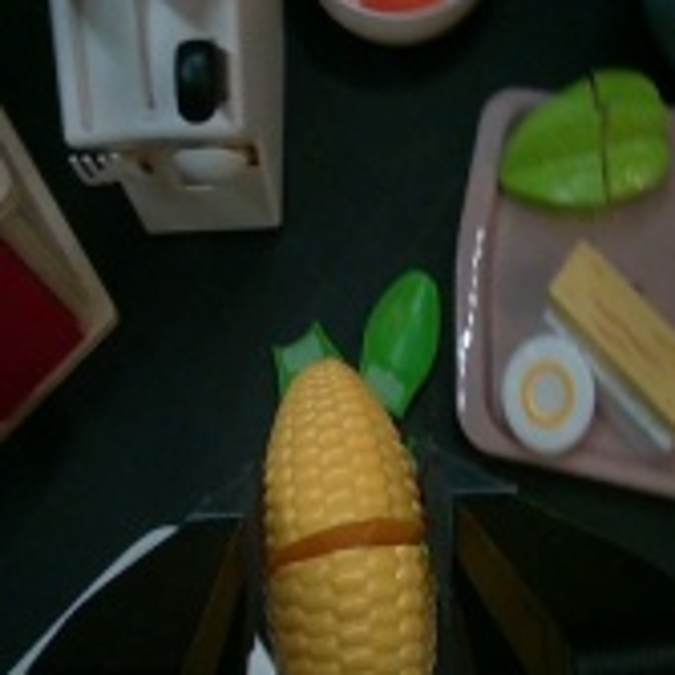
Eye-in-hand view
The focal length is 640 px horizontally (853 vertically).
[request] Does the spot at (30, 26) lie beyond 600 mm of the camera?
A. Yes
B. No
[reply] B
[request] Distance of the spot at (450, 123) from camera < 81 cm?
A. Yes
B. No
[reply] A
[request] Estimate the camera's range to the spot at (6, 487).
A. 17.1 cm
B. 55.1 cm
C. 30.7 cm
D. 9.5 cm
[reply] C
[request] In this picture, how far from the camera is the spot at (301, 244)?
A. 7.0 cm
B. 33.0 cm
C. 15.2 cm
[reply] B
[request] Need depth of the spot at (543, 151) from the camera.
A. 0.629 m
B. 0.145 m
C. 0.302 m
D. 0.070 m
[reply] C
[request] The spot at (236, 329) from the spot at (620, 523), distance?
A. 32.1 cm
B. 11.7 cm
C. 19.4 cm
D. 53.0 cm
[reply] C
